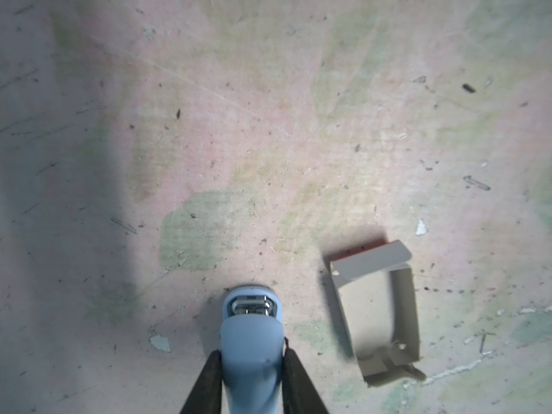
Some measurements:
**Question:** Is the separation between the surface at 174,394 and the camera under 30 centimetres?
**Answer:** Yes

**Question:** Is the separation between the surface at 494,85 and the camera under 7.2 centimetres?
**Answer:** No

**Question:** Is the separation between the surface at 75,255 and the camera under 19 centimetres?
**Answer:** Yes

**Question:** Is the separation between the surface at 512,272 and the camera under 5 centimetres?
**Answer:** No

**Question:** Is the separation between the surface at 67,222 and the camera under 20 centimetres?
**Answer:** Yes

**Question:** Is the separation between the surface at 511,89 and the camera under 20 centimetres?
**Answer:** Yes

